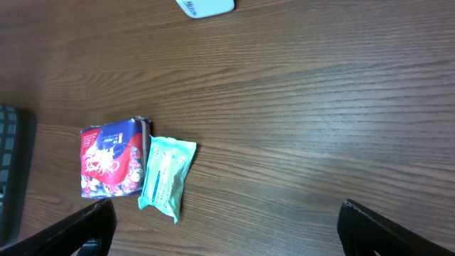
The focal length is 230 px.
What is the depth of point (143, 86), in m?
0.440
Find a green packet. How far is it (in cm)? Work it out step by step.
Pixel: (171, 153)
Edge pixels: (159, 209), (174, 138)
Apparent size = √((174 − 159)² + (209 − 138)²) = 73 px
Physical size ≈ 11.5 cm
Distance from the camera = focal length × physical size / apparent size = 230 × 11.5 / 73 = 36.2 cm
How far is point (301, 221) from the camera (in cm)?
30.2
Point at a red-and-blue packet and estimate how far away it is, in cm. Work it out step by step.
Pixel: (114, 142)
Edge pixels: (115, 123), (115, 195)
Apparent size = 195 − 123 = 72 px
Physical size ≈ 11.8 cm
Distance from the camera = focal length × physical size / apparent size = 230 × 11.8 / 72 = 37.7 cm
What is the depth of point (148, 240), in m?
0.400
